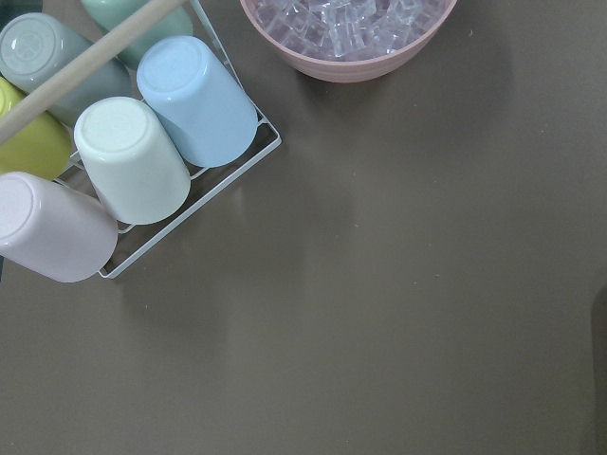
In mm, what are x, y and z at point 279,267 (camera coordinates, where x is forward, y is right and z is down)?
(431, -24, 37)

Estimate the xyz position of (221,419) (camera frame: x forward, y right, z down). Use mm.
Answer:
(412, -77, 177)

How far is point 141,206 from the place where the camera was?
33.9 centimetres

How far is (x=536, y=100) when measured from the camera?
1.433 feet

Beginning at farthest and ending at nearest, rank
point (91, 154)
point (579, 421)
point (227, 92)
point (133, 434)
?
point (133, 434) > point (579, 421) > point (227, 92) > point (91, 154)

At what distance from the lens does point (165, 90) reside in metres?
0.300

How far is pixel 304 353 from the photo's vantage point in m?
0.415

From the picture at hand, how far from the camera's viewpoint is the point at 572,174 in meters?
0.421

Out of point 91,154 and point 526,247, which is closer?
point 91,154

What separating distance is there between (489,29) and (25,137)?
0.444 meters

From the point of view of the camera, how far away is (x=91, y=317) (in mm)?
439

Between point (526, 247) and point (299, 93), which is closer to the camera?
point (526, 247)

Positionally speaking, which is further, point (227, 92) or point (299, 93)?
point (299, 93)

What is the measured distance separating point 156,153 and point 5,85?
123 mm

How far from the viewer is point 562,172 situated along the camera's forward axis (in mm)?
423

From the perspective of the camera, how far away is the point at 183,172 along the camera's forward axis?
356mm

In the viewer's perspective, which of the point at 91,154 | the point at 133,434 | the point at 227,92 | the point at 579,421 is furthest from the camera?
the point at 133,434

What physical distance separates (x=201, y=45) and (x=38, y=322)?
12.85 inches

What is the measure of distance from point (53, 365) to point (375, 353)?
31.5cm

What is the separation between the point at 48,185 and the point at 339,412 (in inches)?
12.03

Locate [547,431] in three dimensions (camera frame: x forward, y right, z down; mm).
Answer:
(386, 214, 177)

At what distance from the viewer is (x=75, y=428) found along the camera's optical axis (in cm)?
42.2

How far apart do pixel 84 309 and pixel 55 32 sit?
0.844ft
